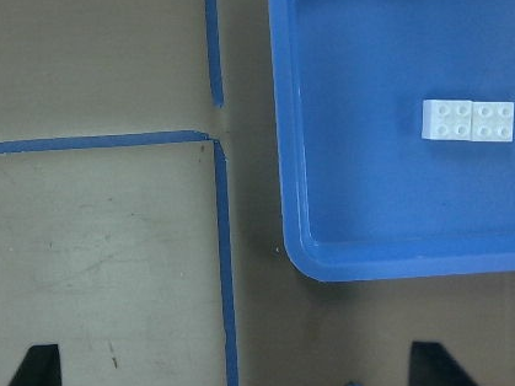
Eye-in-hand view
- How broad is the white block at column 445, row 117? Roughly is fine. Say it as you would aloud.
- Four centimetres.
